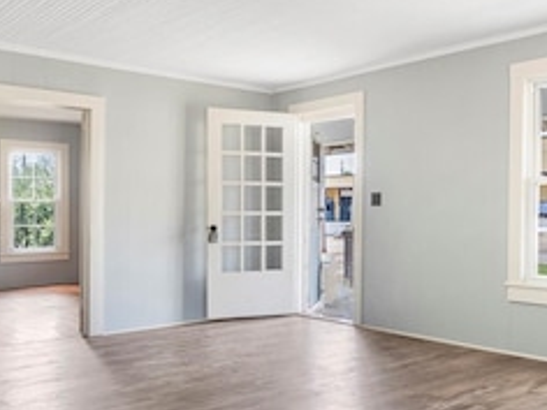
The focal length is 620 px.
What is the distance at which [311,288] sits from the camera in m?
7.93

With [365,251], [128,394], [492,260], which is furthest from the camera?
[365,251]

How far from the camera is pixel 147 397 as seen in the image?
13.4ft

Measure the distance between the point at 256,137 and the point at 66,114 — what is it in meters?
3.93

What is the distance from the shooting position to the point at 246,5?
450cm

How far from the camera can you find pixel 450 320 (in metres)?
5.28

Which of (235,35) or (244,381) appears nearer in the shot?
(244,381)

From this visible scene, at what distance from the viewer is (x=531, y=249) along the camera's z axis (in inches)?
183

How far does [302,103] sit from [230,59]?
3.98 ft

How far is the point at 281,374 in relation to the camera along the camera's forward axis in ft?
14.7

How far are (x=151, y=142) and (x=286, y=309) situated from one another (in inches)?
90.8

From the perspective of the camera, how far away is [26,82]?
5971 mm

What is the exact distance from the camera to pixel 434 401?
144 inches

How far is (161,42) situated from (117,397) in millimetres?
3040

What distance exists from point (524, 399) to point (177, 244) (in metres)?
4.10

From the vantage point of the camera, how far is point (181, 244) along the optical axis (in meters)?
6.77

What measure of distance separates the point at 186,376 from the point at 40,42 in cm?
322

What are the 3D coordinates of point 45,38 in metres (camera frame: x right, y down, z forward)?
(-1.86, -1.40, 5.65)

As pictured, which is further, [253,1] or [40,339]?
[40,339]

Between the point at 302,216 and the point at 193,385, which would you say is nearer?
the point at 193,385

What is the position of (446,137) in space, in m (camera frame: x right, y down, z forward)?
(1.57, -0.60, 5.34)

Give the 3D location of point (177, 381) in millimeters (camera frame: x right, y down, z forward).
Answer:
(-627, 1231, 4436)

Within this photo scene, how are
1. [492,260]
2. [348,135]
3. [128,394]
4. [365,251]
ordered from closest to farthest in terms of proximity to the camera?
[128,394], [492,260], [365,251], [348,135]
